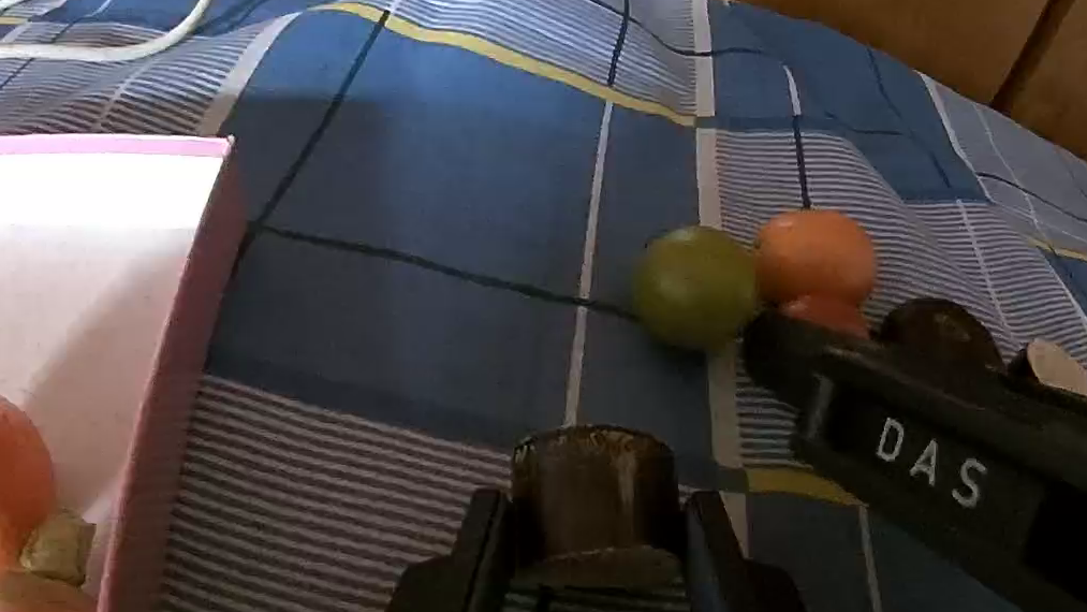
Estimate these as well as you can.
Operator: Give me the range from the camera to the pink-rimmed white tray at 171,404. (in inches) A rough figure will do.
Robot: The estimated depth of the pink-rimmed white tray at 171,404 from the camera is 4 in.
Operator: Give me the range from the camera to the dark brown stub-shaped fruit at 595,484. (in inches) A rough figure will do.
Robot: The estimated depth of the dark brown stub-shaped fruit at 595,484 from the camera is 4 in.
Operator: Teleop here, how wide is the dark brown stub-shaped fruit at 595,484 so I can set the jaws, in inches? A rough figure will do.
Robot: The estimated width of the dark brown stub-shaped fruit at 595,484 is 1 in.
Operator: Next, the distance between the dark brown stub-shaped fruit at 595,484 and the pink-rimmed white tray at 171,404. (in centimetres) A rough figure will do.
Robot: The segment joining the dark brown stub-shaped fruit at 595,484 and the pink-rimmed white tray at 171,404 has a length of 8 cm.
